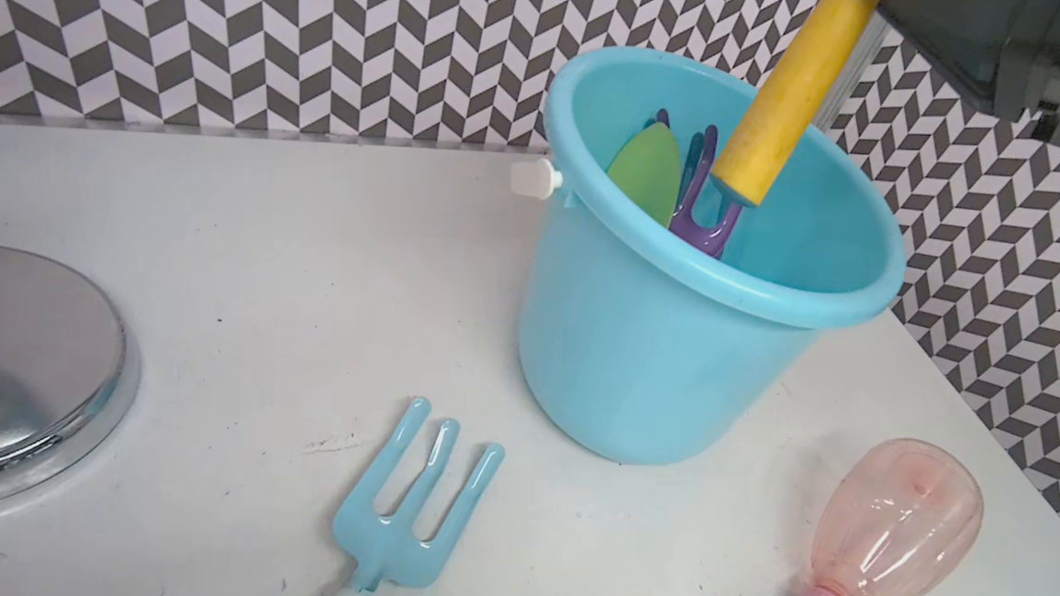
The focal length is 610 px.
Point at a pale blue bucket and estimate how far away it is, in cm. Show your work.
Location: (658, 334)
Opposite edges: (540, 244), (900, 287)
Size in pixels = √((900 − 540)² + (287 − 244)²) = 363 px
Real size ≈ 19.3 cm
Depth = focal length × real size ÷ size in pixels = 610 × 19.3 ÷ 363 = 32.4 cm
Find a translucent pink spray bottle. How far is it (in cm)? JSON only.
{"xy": [897, 532], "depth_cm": 39.6}
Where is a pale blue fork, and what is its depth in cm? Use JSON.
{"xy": [383, 544], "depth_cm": 33.3}
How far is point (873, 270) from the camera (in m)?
0.35
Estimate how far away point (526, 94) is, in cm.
62.3
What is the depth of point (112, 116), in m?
0.48
